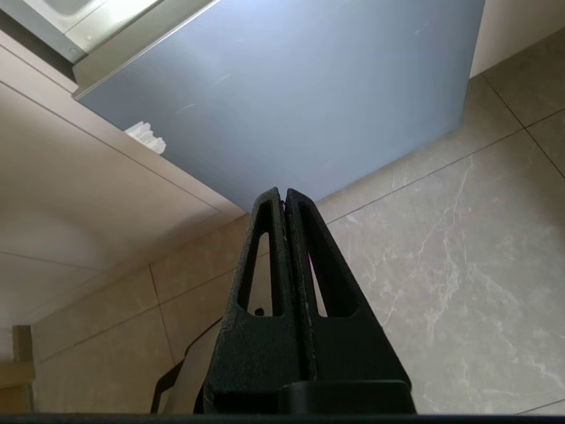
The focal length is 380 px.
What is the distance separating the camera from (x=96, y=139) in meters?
0.719

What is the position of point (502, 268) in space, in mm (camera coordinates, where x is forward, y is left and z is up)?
(1013, -549, -141)

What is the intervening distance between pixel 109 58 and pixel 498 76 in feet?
3.453

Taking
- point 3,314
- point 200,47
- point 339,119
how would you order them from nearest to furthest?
point 200,47 → point 339,119 → point 3,314

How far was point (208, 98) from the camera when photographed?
2.023 ft

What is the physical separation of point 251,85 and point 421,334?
0.773m

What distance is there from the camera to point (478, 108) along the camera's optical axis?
1125mm

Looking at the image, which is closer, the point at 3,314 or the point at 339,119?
the point at 339,119

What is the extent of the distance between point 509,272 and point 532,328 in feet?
0.447

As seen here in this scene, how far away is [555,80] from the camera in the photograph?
3.544ft

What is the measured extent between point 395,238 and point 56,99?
0.889 m

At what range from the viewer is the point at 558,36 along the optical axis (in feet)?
3.629

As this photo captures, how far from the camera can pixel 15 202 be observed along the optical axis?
0.786 m

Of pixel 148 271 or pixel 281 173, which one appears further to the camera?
pixel 148 271

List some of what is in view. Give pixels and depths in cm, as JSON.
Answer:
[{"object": "floor tiles", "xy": [461, 265], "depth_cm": 104.2}]

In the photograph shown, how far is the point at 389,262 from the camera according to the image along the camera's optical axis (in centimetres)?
109.9

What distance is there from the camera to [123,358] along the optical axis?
1310mm

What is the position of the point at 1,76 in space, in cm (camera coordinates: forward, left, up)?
(53.2, 41.2, 19.8)
